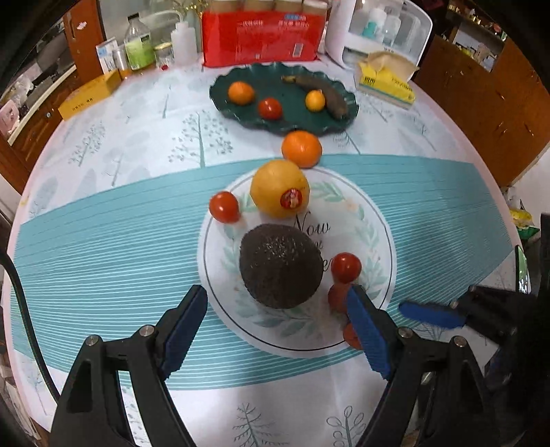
**Question:** Which of the avocado or the yellow tissue pack could the wrist camera touch with a shorter straight move?
**Answer:** The avocado

**Question:** If someone denied that the yellow tissue pack is farther from the camera than the avocado, would they be right or wrong?
**Answer:** Wrong

**Question:** If the robot finishes with the avocado and moves on to the yellow tissue pack, is its sideways motion in the image to the right or left?
**Answer:** Right

**Question:** Which side of the avocado, right or left, should a spoon go if it must sit between the avocado and the yellow tissue pack in the picture?
**Answer:** Right

